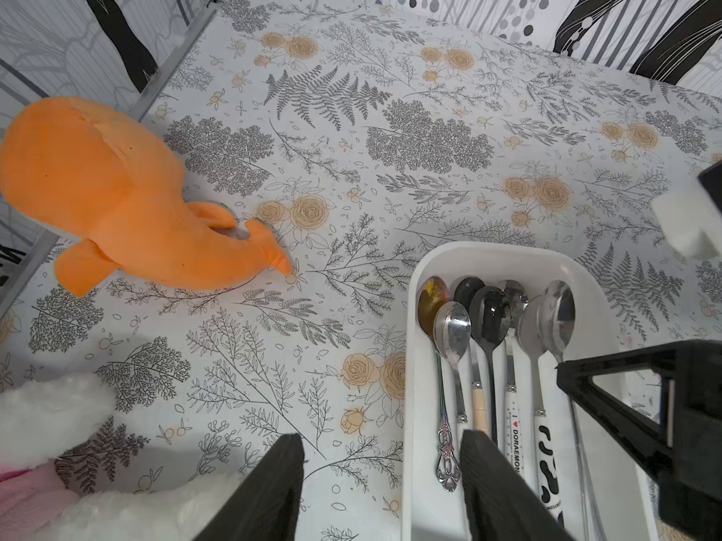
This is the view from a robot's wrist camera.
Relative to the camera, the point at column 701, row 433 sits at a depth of 105 millimeters.
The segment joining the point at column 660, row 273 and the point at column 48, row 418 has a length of 542 millimeters.
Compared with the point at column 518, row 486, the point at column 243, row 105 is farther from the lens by 311 millimeters.
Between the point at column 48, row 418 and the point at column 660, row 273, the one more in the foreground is the point at column 48, row 418.
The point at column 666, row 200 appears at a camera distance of 142 millimeters.
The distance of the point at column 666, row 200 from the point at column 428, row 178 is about 229 millimeters.
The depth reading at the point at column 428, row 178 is 349 millimeters.
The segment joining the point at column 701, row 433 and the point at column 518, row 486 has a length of 99 millimeters.
